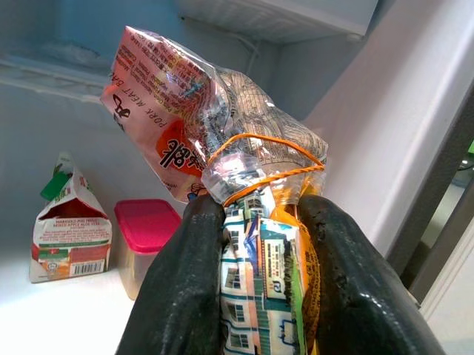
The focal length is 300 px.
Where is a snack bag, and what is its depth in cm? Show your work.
Pixel: (72, 227)
Opposite edges: (67, 277), (79, 172)
Span in pixels = √((79 − 67)² + (277 − 172)²) = 106 px
Real span ≈ 10.2 cm
Distance from the camera = focal length × real span / span in pixels = 300 × 10.2 / 106 = 28.9 cm
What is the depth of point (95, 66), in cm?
36.4
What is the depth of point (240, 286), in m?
0.064
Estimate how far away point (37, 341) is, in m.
0.237
